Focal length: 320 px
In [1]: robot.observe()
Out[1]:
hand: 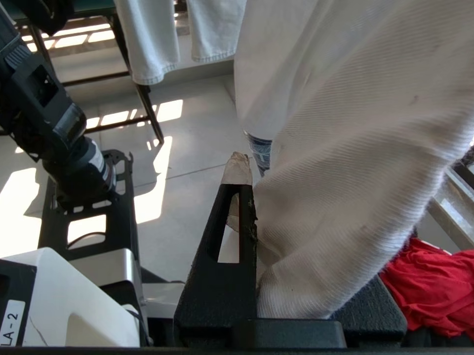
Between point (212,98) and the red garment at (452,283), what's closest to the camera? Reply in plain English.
I'd say the red garment at (452,283).
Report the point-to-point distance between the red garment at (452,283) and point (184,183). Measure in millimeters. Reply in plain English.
Close to 840 mm.
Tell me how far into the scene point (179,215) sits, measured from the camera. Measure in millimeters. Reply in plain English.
That's 1051 mm.
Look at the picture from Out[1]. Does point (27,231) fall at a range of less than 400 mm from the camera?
No.
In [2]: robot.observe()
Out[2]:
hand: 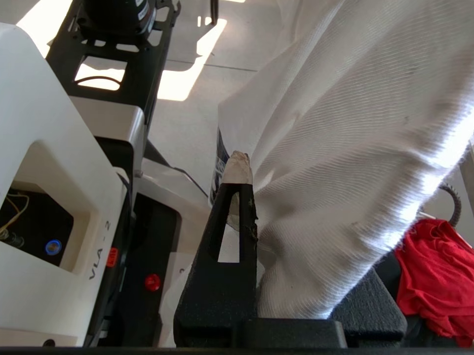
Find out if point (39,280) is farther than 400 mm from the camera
No.
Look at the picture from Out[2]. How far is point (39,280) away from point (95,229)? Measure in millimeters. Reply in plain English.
approx 96 mm
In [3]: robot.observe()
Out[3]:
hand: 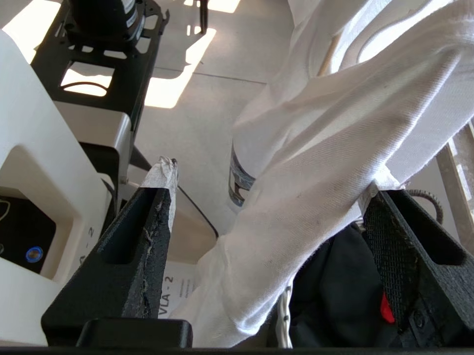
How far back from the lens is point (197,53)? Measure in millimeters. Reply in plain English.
I'd say 1078 mm.
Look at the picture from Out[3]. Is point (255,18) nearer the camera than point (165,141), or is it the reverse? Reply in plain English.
That would be point (165,141).
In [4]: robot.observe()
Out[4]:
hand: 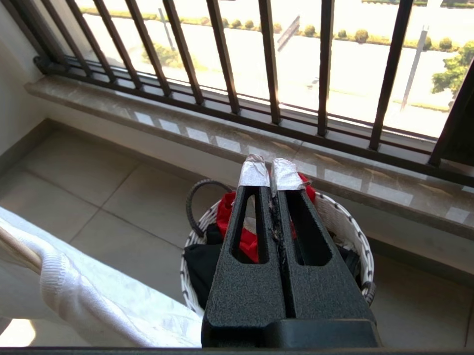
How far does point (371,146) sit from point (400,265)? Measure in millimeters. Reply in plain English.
approx 392 mm
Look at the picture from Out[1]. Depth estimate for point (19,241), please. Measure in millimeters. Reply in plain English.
About 1038 mm from the camera.
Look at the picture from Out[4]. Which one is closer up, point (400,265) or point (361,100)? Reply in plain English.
Point (361,100).
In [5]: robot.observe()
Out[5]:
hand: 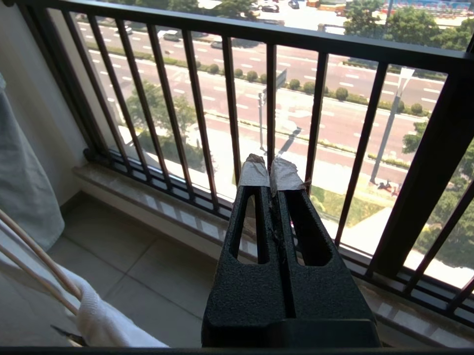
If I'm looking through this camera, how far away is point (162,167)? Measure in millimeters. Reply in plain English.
Roughly 1530 mm.
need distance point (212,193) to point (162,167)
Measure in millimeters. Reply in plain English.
Close to 302 mm.
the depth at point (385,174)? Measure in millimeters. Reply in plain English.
About 853 mm.
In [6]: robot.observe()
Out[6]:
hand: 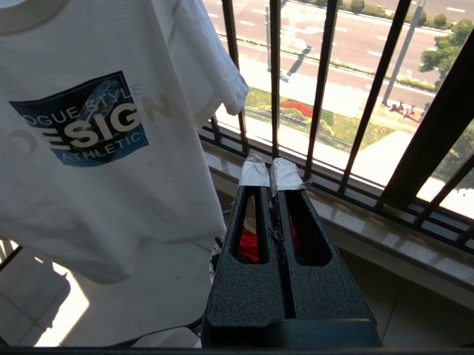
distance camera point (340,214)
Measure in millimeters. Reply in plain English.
About 1126 mm.
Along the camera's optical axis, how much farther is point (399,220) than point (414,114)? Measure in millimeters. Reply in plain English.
About 282 mm.
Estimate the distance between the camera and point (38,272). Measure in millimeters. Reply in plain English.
1371 mm.
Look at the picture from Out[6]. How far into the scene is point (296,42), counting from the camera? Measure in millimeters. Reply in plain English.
Roughly 779 mm from the viewpoint.
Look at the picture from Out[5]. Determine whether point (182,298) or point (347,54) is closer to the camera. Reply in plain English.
Point (347,54) is closer to the camera.
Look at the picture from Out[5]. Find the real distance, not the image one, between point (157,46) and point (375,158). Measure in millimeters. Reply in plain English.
Close to 758 mm.
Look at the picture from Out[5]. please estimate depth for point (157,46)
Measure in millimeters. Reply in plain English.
Estimated at 1041 mm.
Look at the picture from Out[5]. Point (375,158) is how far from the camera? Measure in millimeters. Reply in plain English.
837 mm or so.
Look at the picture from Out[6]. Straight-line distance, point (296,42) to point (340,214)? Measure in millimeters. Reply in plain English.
It's about 621 mm.
